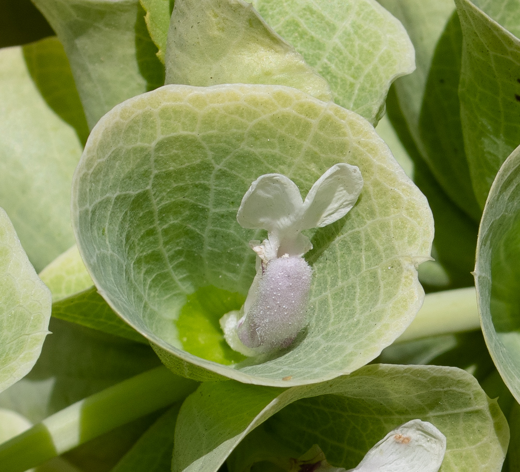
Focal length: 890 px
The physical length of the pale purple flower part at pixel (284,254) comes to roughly 1.7 cm.
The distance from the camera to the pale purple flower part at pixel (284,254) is 7.4 cm.
